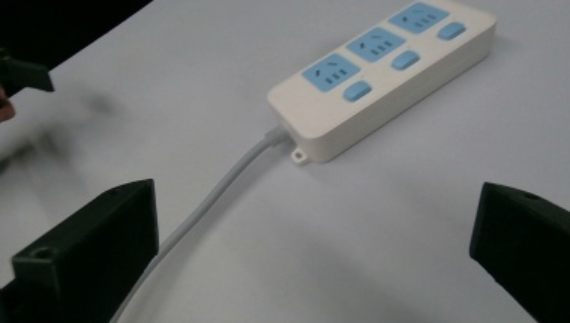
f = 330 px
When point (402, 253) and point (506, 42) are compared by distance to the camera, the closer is point (402, 253).
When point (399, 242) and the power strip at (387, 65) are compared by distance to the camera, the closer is point (399, 242).
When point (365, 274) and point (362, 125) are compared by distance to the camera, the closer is point (365, 274).
